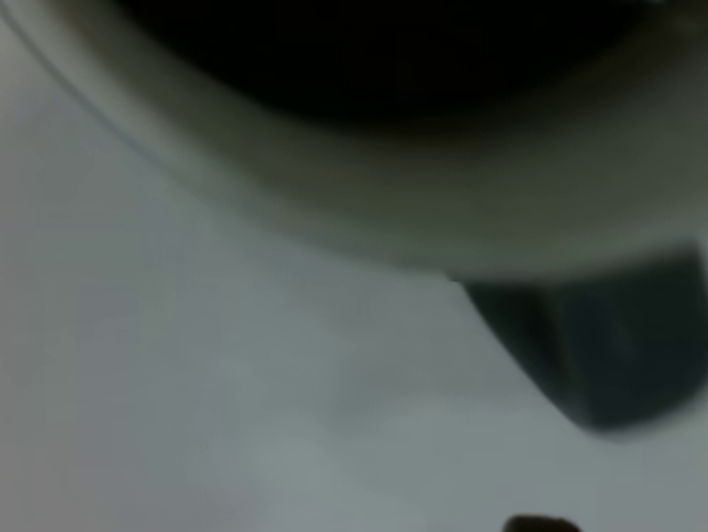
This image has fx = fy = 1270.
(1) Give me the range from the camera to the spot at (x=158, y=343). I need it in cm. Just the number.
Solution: 20.4
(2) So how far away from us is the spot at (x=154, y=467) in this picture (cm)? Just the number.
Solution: 21.3
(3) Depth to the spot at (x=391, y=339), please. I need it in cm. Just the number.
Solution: 21.4
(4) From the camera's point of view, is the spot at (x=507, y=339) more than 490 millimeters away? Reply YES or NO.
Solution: NO
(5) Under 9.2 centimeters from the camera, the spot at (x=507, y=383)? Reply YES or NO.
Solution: NO
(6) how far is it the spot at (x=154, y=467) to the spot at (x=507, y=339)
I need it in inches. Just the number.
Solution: 2.5
